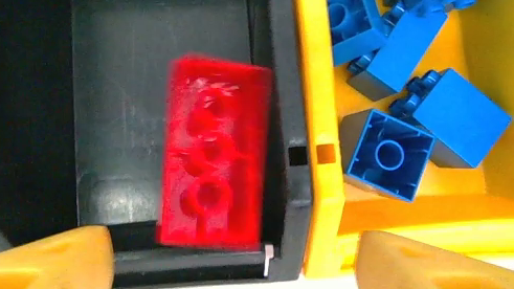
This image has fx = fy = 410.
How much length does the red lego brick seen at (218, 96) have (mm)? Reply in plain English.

Lengthwise, the red lego brick seen at (218, 96) comes in at around 72 millimetres.

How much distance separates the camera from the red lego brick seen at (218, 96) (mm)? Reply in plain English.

The red lego brick seen at (218, 96) appears at a camera distance of 162 millimetres.

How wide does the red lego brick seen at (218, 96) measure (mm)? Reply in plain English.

To grasp the red lego brick seen at (218, 96), the gripper must open about 38 millimetres.

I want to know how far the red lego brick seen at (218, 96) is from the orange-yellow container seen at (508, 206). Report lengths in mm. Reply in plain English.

A straight line from the red lego brick seen at (218, 96) to the orange-yellow container seen at (508, 206) would be 150 millimetres long.

